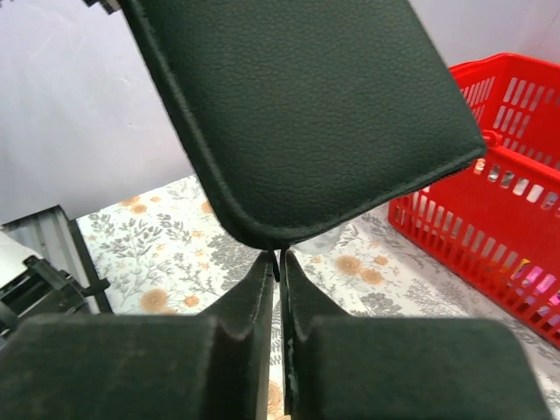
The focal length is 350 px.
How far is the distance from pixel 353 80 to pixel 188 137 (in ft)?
0.185

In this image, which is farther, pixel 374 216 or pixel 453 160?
pixel 374 216

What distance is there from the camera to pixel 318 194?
106mm

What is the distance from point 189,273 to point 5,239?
0.798 ft

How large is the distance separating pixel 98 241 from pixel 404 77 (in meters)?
0.606

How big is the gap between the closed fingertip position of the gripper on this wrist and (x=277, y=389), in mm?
324

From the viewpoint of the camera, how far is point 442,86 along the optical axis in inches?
4.33

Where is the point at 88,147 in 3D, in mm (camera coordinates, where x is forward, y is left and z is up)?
(621, 349, 121)

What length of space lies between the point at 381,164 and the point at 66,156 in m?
0.654

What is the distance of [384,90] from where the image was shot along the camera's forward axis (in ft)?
0.358

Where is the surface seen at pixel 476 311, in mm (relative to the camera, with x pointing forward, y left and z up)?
(488, -281, -140)

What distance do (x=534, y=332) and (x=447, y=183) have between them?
0.235 metres

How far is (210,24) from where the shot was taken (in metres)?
0.110

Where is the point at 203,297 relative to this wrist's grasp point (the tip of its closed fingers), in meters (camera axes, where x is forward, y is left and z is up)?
(0.359, 0.112, -0.104)

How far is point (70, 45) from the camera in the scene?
523 mm

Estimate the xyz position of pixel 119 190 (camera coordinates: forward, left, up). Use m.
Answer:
(0.702, 0.330, 0.048)

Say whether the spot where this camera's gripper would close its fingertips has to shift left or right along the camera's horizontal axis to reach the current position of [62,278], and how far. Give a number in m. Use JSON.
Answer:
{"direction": "left", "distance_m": 0.236}

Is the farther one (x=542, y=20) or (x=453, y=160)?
(x=542, y=20)

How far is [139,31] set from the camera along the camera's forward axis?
0.116m

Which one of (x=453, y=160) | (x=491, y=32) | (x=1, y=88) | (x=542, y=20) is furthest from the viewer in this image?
(x=491, y=32)

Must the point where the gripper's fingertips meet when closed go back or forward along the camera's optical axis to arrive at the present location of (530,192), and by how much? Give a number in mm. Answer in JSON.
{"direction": "forward", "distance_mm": 240}

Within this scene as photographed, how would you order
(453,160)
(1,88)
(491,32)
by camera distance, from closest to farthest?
(453,160) < (1,88) < (491,32)

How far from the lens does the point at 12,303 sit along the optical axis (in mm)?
339

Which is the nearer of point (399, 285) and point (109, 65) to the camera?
point (399, 285)

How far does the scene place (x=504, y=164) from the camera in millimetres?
377

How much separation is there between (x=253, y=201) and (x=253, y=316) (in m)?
0.037

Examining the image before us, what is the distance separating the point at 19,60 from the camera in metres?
0.497
